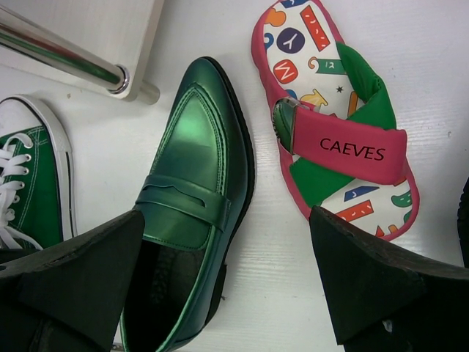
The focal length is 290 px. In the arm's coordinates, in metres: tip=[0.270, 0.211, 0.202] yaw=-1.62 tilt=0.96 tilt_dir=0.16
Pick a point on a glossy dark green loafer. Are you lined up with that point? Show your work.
Glossy dark green loafer: pixel (194, 198)
Going straight down, the gripper lands at: (278, 204)
Gap right in the picture ≈ -0.068 m
Gap up in the picture ≈ 0.009 m
Picture right, in the arm's axes = (cos(yaw), sin(yaw)) = (cos(-1.62), sin(-1.62)) = (-0.049, -0.999)
Picture up, in the arm's axes = (-sin(yaw), cos(yaw)) = (0.999, -0.049)
Move = gap right * picture right + gap up * picture up = -0.068 * (-0.049, -0.999) + 0.009 * (0.999, -0.049) = (0.012, 0.067) m
Target = tip + move = (0.270, 0.211) + (0.012, 0.067) = (0.282, 0.278) m
Distance to move = sqrt(0.012^2 + 0.067^2) = 0.068 m
Lined up (within 0.02 m)? 0.068 >= 0.02, so no
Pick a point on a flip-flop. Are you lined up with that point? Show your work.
Flip-flop: pixel (342, 148)
Going straight down, the gripper lands at: (278, 204)
Gap right in the picture ≈ 0.064 m
Gap up in the picture ≈ 0.044 m
Picture right, in the arm's axes = (cos(yaw), sin(yaw)) = (cos(-1.62), sin(-1.62)) = (-0.049, -0.999)
Picture up, in the arm's axes = (-sin(yaw), cos(yaw)) = (0.999, -0.049)
Move = gap right * picture right + gap up * picture up = 0.064 * (-0.049, -0.999) + 0.044 * (0.999, -0.049) = (0.041, -0.066) m
Target = tip + move = (0.270, 0.211) + (0.041, -0.066) = (0.311, 0.145) m
Distance to move = sqrt(0.041^2 + (-0.066)^2) = 0.078 m
Lined up (within 0.02 m)? 0.078 >= 0.02, so no
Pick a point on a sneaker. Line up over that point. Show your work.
Sneaker: pixel (37, 165)
Going straight down, the gripper lands at: (278, 204)
Gap right in the picture ≈ -0.291 m
Gap up in the picture ≈ 0.052 m
Picture right, in the arm's axes = (cos(yaw), sin(yaw)) = (cos(-1.62), sin(-1.62)) = (-0.049, -0.999)
Picture up, in the arm's axes = (-sin(yaw), cos(yaw)) = (0.999, -0.049)
Move = gap right * picture right + gap up * picture up = -0.291 * (-0.049, -0.999) + 0.052 * (0.999, -0.049) = (0.066, 0.288) m
Target = tip + move = (0.270, 0.211) + (0.066, 0.288) = (0.336, 0.499) m
Distance to move = sqrt(0.066^2 + 0.288^2) = 0.295 m
Already lined up (within 0.02 m)? 0.295 >= 0.02, so no
